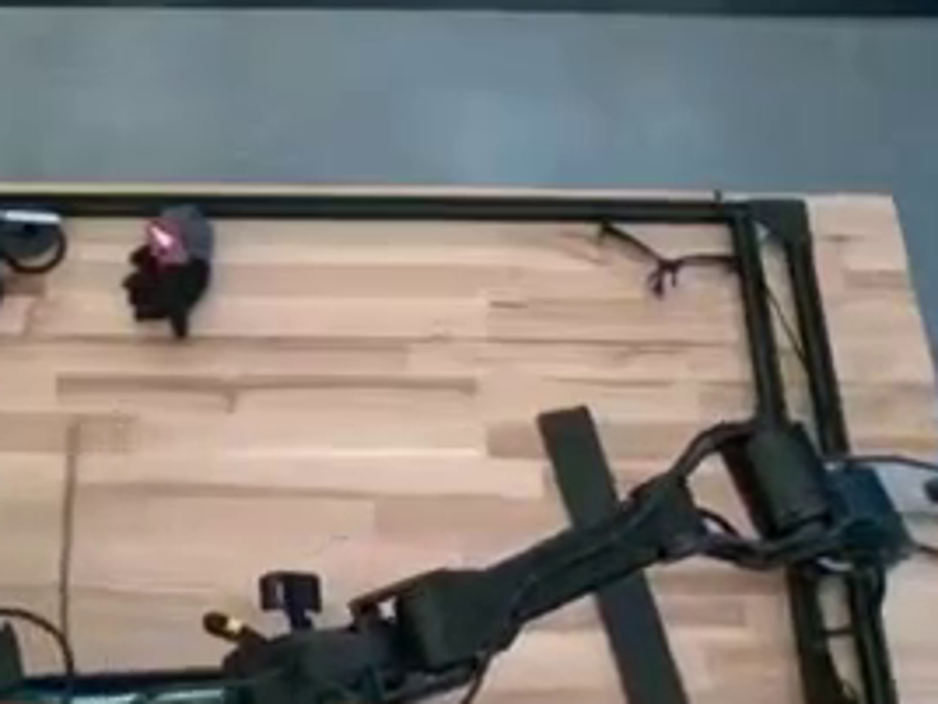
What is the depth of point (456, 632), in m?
0.770
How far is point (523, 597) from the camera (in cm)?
75.1
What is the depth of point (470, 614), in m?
0.768
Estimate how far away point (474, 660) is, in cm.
78.0
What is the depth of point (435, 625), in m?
0.779
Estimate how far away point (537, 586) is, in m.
0.746
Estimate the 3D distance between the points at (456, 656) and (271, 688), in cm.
13.3
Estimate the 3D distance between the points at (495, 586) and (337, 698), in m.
0.137
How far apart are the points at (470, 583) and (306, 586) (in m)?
0.205
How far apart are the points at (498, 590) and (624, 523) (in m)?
0.102
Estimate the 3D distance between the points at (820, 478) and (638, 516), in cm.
11.8
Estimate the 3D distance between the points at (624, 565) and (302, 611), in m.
0.309
